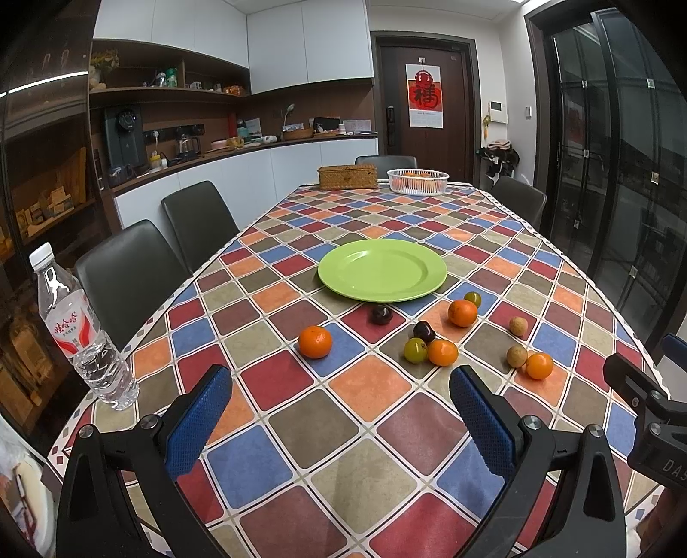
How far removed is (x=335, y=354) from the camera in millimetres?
311

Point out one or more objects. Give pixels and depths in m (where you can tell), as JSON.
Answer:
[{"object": "empty green plate", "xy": [382, 269], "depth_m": 0.465}, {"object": "wicker box", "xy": [347, 177], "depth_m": 1.061}, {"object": "water bottle", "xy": [77, 331]}]

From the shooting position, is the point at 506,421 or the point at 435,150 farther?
the point at 435,150

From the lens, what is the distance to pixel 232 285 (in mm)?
471

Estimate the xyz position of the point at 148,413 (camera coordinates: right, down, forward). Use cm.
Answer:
(-23.3, 14.8, 23.3)

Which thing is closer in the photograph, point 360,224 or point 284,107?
point 360,224

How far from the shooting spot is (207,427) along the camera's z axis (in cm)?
8.2

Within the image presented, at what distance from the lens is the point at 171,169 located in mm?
925

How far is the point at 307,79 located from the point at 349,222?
1740 millimetres

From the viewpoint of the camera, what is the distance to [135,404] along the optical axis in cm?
24.1

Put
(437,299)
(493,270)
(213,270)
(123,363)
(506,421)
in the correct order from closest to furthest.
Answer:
1. (506,421)
2. (123,363)
3. (437,299)
4. (493,270)
5. (213,270)

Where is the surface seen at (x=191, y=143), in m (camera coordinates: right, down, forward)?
(-0.999, -1.000, 1.359)

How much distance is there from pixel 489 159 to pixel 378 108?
1059 mm

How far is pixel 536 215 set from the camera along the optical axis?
0.634 m

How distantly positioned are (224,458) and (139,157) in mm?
1551

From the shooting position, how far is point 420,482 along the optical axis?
0.172 meters

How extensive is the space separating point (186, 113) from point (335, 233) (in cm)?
173.7

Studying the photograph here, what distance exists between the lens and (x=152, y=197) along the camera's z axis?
838 mm
